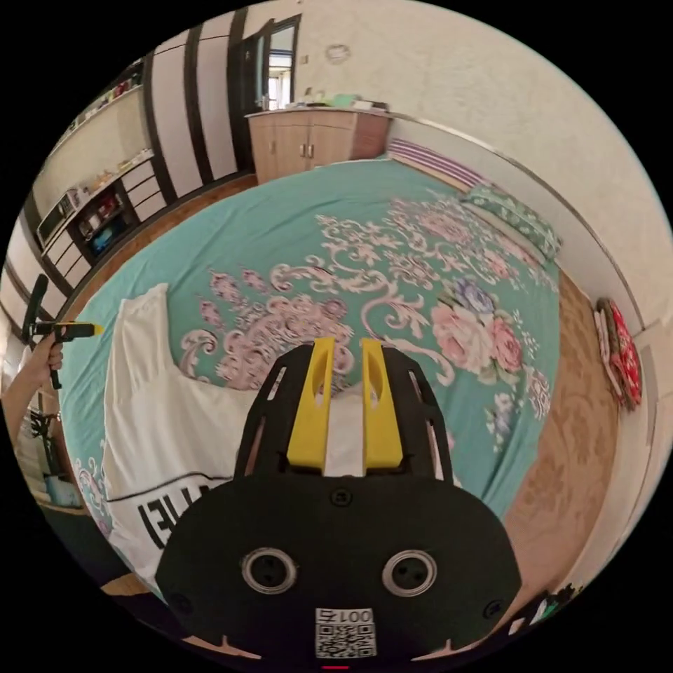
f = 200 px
measured depth of the surface at column 420, row 256 (millimeters)	455
measured depth of the surface at column 166, row 299 (millimeters)	340
measured depth of the surface at column 385, row 237 (millimeters)	481
measured depth of the surface at column 229, row 376 (millimeters)	281
